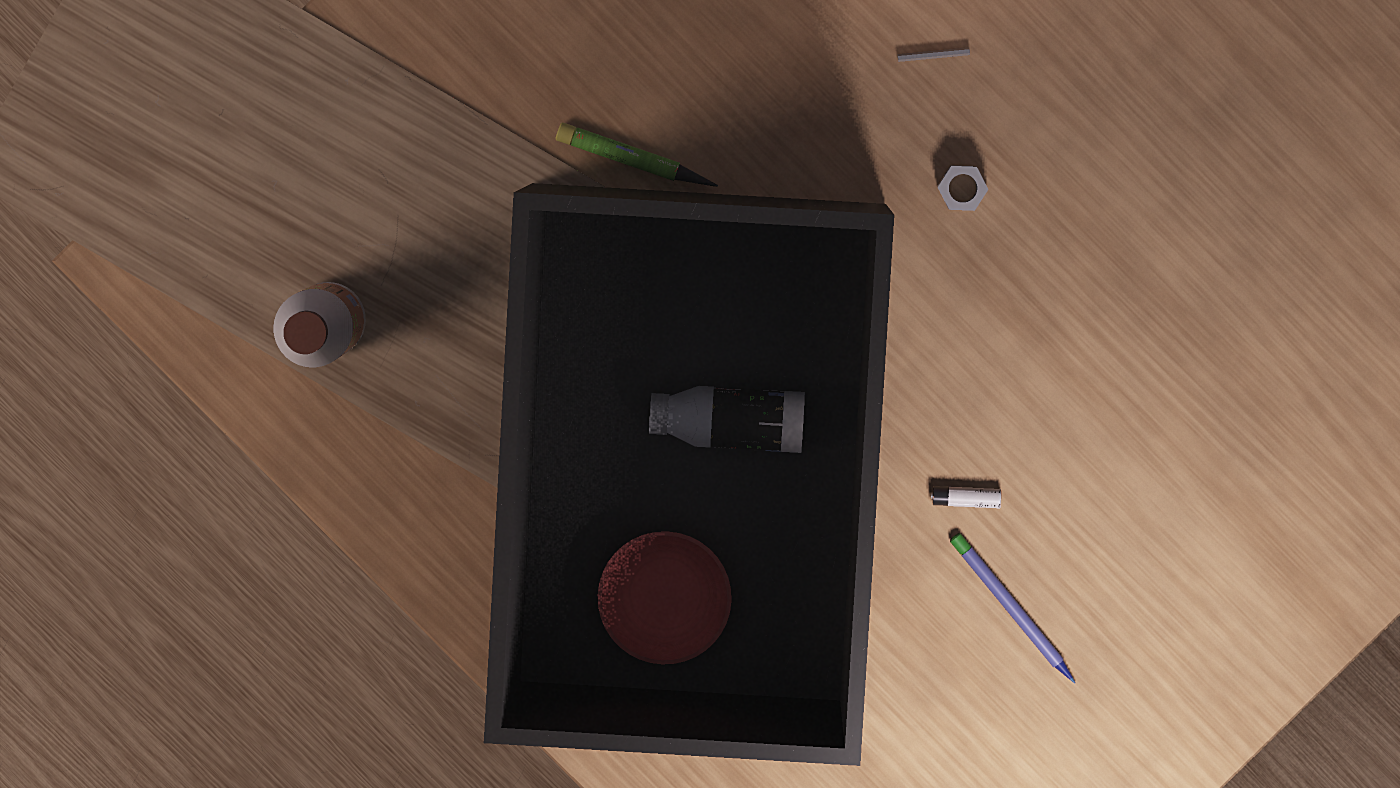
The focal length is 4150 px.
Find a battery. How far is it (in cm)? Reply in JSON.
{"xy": [966, 497], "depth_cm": 304.8}
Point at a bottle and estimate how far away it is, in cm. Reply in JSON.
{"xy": [319, 324], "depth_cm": 290.3}
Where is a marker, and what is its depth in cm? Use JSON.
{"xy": [628, 155], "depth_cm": 303.3}
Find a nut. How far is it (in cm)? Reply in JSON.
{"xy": [974, 199], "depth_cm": 302.8}
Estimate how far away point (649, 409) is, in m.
3.06
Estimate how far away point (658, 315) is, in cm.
305.0
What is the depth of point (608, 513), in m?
3.06
